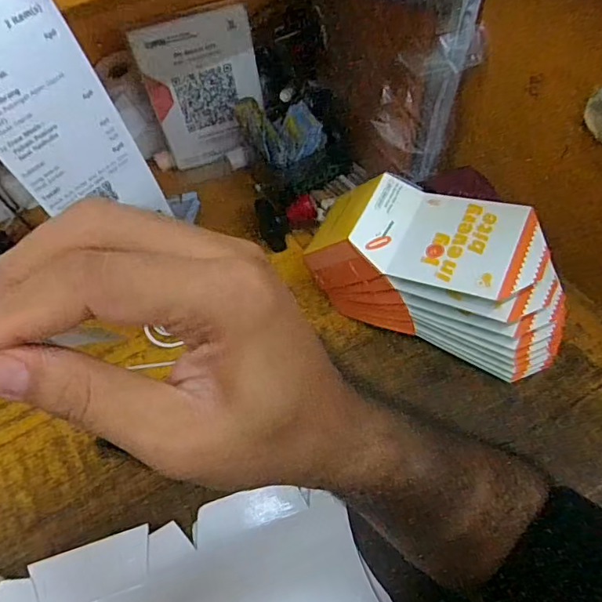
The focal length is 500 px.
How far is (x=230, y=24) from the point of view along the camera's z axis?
0.613 metres

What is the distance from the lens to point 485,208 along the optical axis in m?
0.484

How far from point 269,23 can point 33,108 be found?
0.504m

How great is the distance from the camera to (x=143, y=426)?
0.166 m

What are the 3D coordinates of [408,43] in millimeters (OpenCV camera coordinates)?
(115, -274, 536)

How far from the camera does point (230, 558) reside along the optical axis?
458 mm

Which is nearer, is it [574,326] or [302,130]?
[574,326]

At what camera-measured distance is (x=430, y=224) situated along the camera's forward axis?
49.5 centimetres

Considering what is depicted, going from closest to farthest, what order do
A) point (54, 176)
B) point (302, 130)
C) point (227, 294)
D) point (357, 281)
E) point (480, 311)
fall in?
point (227, 294) < point (54, 176) < point (480, 311) < point (357, 281) < point (302, 130)

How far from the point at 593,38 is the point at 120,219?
1.480ft

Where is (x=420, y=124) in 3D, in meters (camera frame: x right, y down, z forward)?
(0.138, -0.204, 0.579)

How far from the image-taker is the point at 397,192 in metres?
0.509

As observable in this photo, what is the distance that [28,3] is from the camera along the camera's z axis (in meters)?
0.287

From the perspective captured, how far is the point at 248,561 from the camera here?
1.494ft

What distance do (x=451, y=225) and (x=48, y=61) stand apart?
0.352 m

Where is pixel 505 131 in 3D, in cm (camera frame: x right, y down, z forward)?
(23.1, -19.1, 56.0)

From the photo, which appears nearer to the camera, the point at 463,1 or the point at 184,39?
the point at 463,1

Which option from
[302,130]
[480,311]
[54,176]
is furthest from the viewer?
[302,130]

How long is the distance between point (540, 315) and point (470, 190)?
23.6cm

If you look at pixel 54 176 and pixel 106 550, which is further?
pixel 106 550

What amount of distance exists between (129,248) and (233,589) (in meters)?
0.389

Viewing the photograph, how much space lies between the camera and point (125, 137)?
1.212ft

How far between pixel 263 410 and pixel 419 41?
0.484 meters
